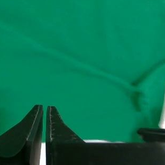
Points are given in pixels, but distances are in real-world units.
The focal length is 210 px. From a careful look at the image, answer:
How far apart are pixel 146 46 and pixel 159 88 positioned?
130 millimetres

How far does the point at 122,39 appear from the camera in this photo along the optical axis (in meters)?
0.305

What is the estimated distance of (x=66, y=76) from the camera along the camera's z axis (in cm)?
23.5

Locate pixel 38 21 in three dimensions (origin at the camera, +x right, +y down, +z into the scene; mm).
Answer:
(-41, -56, 190)

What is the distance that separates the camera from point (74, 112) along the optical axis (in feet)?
0.863

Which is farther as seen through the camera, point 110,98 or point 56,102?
point 110,98

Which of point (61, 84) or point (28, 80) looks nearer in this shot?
point (28, 80)

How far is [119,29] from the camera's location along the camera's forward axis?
0.969ft

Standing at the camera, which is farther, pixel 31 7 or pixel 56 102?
pixel 56 102

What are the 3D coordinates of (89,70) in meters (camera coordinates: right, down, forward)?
(0.008, -0.015, 0.266)

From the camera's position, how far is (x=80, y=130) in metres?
0.282

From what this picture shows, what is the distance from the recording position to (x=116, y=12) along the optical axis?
11.03 inches

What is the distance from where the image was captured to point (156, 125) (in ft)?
1.626

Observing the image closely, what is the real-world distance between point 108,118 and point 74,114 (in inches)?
3.29

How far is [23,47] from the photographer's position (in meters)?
0.184

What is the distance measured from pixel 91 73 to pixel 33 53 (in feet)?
0.319

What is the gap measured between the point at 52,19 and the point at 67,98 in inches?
3.64
